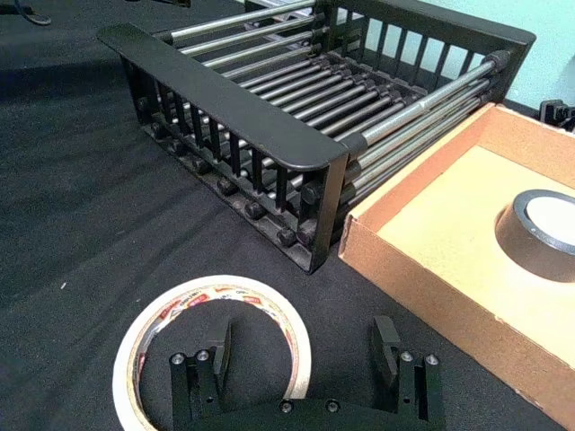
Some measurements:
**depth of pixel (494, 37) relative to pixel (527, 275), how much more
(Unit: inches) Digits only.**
2.4

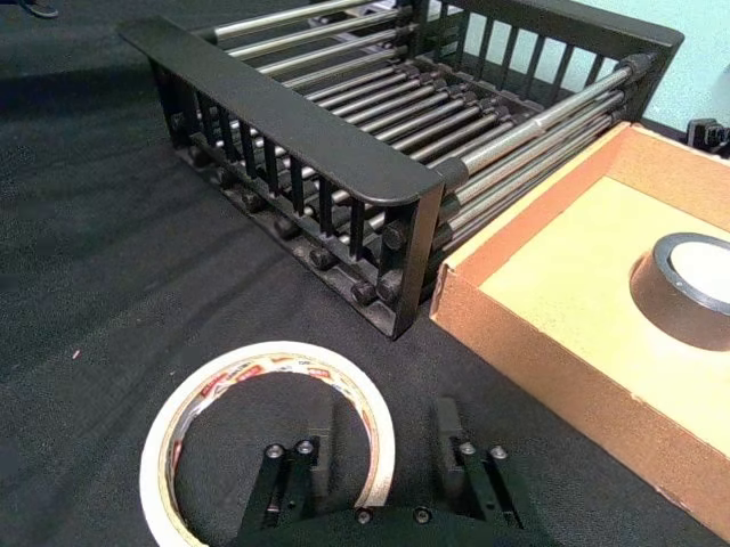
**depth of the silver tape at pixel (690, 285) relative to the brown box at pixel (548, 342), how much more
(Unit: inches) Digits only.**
1.3

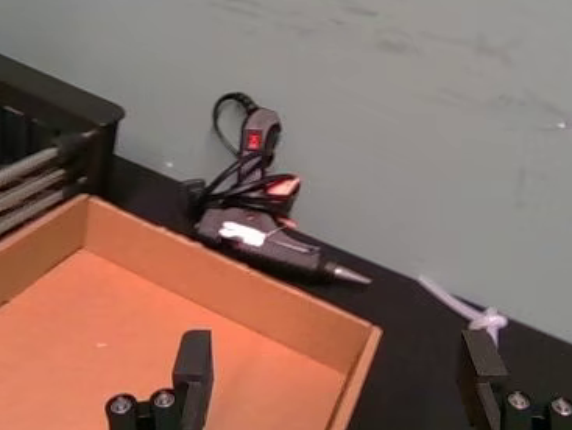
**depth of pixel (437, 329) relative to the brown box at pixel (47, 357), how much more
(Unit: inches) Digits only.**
3.7

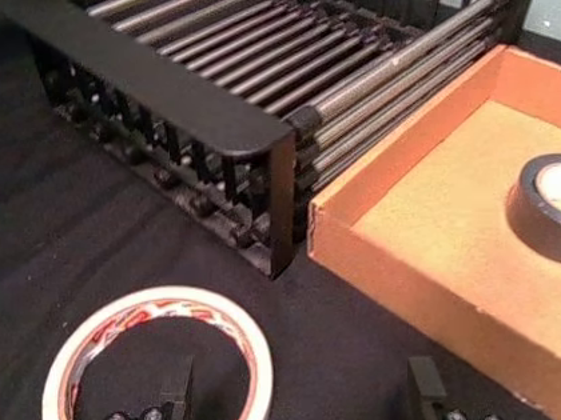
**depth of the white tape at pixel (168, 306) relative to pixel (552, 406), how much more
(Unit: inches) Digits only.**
1.6

